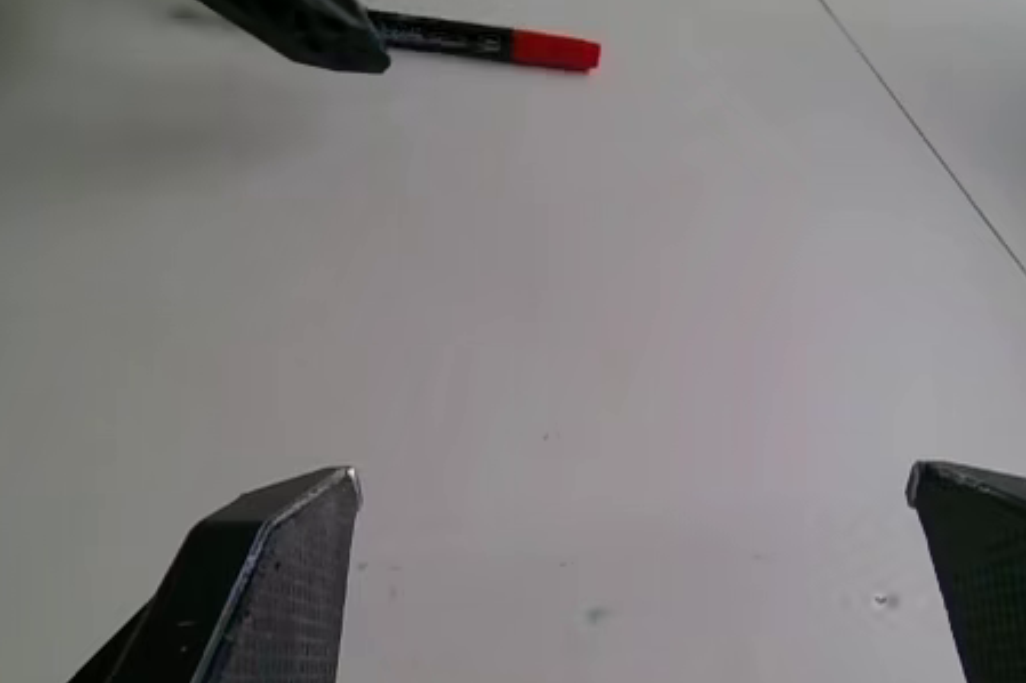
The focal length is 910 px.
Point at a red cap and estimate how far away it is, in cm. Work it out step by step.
Location: (531, 49)
Endpoints: (513, 46), (597, 57)
Size in pixels = √((597 - 513)² + (57 - 46)²) = 85 px
True size ≈ 3.4 cm
Depth = focal length × true size / size in pixels = 910 × 3.4 / 85 = 36.4 cm
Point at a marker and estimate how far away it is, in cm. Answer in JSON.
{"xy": [414, 33], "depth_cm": 34.1}
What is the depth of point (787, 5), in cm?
42.9
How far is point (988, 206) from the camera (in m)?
0.36
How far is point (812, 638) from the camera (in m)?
0.22
